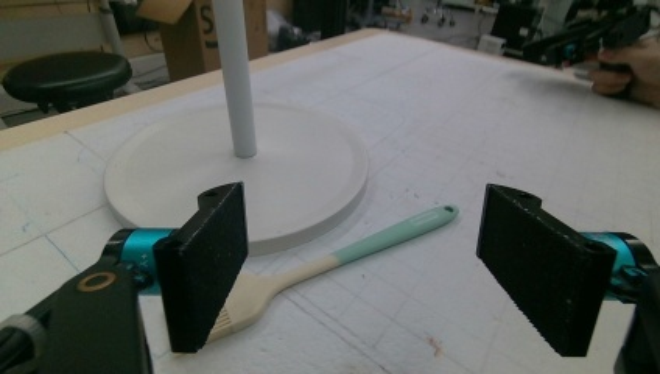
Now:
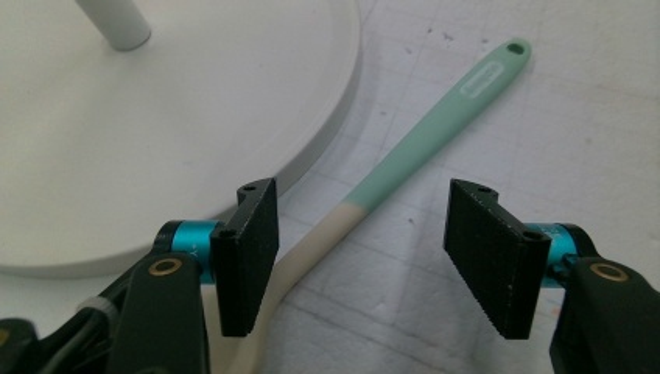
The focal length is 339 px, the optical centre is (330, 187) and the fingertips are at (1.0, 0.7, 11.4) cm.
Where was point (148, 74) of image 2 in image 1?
[248, 171]
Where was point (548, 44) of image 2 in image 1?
[472, 213]
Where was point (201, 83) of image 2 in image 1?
[274, 182]
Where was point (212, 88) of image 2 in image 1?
[279, 185]
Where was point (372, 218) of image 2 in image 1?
[342, 268]
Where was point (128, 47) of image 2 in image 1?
[242, 155]
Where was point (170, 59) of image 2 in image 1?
[262, 167]
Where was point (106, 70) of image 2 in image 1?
[227, 164]
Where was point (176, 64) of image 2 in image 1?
[264, 170]
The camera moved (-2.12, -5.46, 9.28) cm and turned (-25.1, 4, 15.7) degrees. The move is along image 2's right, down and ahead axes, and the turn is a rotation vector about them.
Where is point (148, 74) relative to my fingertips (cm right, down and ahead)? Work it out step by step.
In image 1: (248, 171)
Lens distortion: small
Corrected for the turn = (248, 171) rotated by (25.1, -4, -15.7) degrees = (188, 40)
Disparity in x = 188 - 148 = 40 px
Pixels from centre = 188 - 330 = -142 px
Depth = (focal length * move right - pixels from centre * move ahead) / disparity = (339 * (-2.12) - (-142) * 9.28) / 40 = (-718.68 - (-1317.76)) / 40 = 599.08 / 40 = 15.0 cm
Right of the camera = (x - centre x) * depth / focal length = (148 - 330) * 15.0 / 339 = -8.1 cm
Down from the camera = (y - centre y) * depth / focal length = (74 - 187) * 15.0 / 339 = -5.0 cm
From the fingertips = (right, down, depth) - fingertips = (-8.1, -5.0, 15.0) - (1.0, 0.7, 11.4) = (-9.1, -5.7, 3.6) cm
Is that point where the fingertips would close? no
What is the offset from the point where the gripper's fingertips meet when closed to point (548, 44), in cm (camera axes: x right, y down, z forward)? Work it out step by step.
In image 1: (472, 213)
Lens distortion: small
Corrected for the turn = (472, 213) rotated by (25.1, -4, -15.7) degrees = (437, 22)
Disparity in x = 437 - 548 = -111 px
Pixels from centre = 437 - 330 = 107 px
Depth = (focal length * move right - pixels from centre * move ahead) / disparity = (339 * (-2.12) - 107 * 9.28) / (-111) = (-718.68 - 992.96) / (-111) = -1711.64 / (-111) = 15.4 cm
Right of the camera = (x - centre x) * depth / focal length = (548 - 330) * 15.4 / 339 = 9.9 cm
Down from the camera = (y - centre y) * depth / focal length = (44 - 187) * 15.4 / 339 = -6.5 cm
From the fingertips = (right, down, depth) - fingertips = (9.9, -6.5, 15.4) - (1.0, 0.7, 11.4) = (8.9, -7.2, 4.0) cm
Is that point where the fingertips would close? no
